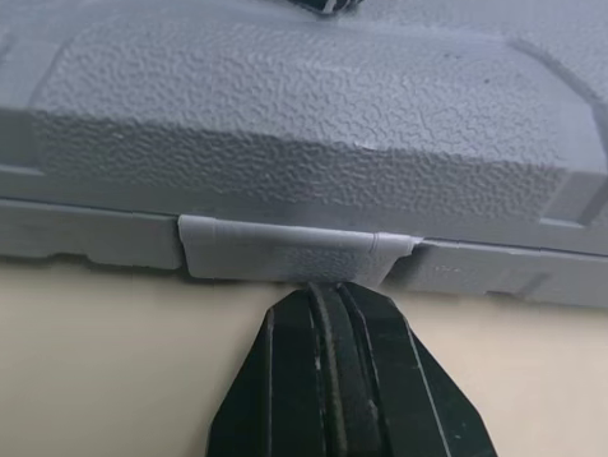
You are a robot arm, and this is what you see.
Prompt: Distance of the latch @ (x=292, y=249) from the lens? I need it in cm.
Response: 8.3 centimetres.

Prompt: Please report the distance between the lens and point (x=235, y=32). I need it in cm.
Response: 7.6 centimetres.

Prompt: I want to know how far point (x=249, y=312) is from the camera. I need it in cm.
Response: 9.9 centimetres.

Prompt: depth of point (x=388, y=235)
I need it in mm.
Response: 82 millimetres.

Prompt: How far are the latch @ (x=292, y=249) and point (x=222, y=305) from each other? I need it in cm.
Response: 2.5 centimetres.

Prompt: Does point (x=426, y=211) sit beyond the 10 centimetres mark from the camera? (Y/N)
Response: N.

